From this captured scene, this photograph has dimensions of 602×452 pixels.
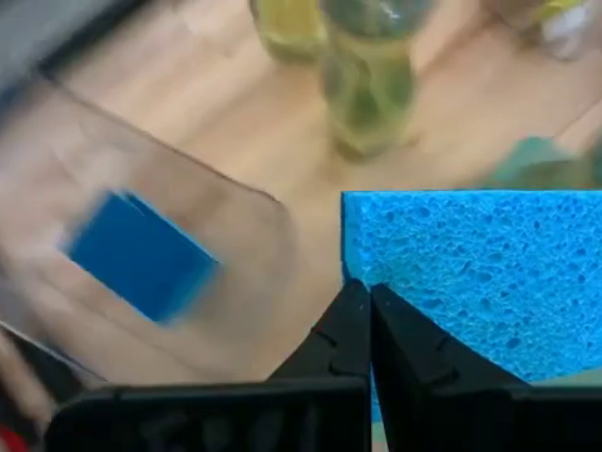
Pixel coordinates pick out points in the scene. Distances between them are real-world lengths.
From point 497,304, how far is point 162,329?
1.102 feet

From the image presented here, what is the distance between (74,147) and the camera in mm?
420

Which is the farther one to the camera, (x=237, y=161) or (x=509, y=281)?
(x=237, y=161)

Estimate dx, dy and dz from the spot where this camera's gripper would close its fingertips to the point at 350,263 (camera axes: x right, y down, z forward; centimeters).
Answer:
(-0.6, -1.0, 0.4)

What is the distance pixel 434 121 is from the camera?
0.389 meters

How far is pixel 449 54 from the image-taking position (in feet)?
1.303

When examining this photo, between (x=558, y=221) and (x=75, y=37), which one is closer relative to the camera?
(x=558, y=221)

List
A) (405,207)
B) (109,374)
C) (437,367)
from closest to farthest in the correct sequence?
1. (437,367)
2. (405,207)
3. (109,374)

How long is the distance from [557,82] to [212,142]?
13.65 inches

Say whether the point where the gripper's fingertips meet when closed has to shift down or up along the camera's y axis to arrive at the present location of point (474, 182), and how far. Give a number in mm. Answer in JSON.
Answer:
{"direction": "up", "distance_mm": 62}

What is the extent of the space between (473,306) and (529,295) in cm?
1.9

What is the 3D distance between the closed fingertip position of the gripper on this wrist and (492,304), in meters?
0.037

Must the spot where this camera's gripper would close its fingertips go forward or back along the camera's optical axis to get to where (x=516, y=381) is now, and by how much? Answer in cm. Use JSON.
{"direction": "back", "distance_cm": 5.1}

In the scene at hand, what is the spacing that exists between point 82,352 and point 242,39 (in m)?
0.338

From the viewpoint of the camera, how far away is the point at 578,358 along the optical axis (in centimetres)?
11.7

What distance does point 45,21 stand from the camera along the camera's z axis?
44.0 cm

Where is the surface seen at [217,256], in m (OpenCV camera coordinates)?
(-0.077, 0.029, 0.391)

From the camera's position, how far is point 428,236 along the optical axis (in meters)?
0.111

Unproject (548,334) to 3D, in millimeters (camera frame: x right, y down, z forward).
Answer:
(75, 33, 115)

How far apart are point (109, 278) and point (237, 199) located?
5.13 inches

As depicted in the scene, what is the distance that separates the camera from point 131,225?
370mm

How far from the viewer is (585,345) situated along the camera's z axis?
0.117 m

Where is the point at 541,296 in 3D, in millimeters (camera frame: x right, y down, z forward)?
(72, 21, 115)

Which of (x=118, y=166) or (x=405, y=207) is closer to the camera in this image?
(x=405, y=207)

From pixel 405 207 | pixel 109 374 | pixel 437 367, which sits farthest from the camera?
pixel 109 374

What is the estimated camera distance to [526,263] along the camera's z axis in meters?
0.114

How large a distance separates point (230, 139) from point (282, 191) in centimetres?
7.4
